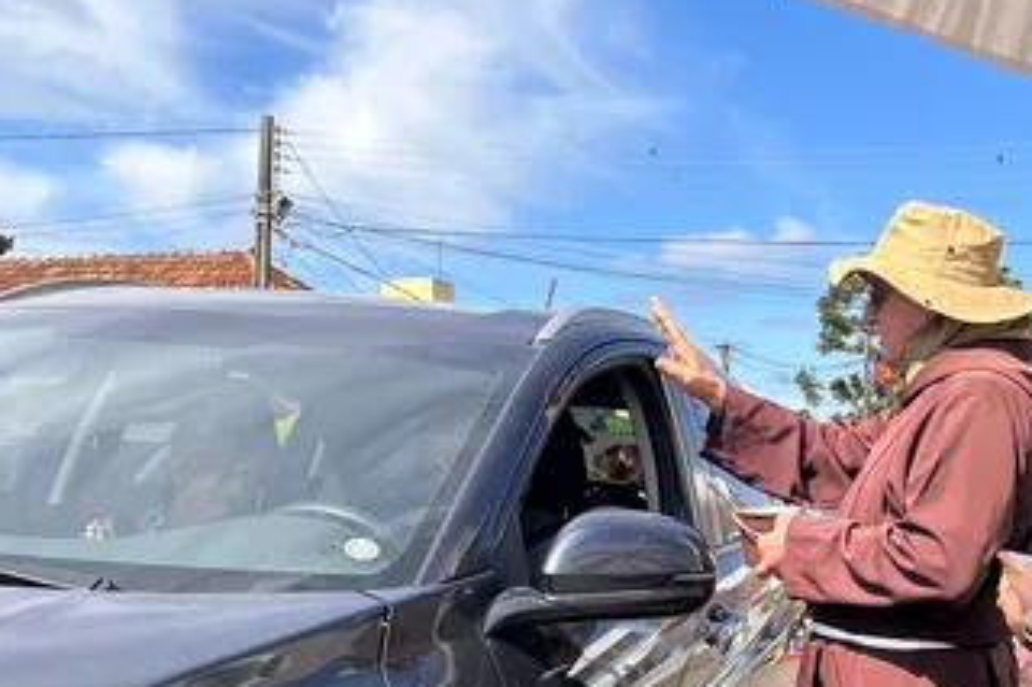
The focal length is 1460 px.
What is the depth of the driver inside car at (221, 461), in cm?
261.5
